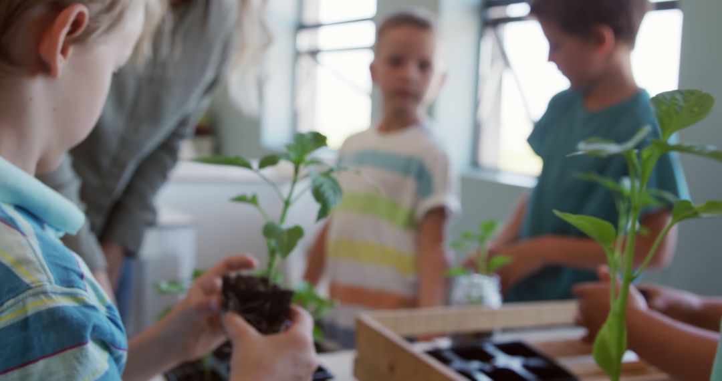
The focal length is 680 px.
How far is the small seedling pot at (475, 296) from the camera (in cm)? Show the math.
Endpoints: (475, 272), (475, 343)
True size ≈ 12.0 cm
Apparent size = 343 − 272 = 71 px
Depth = focal length × true size / apparent size = 680 × 12.0 / 71 = 114.9 cm
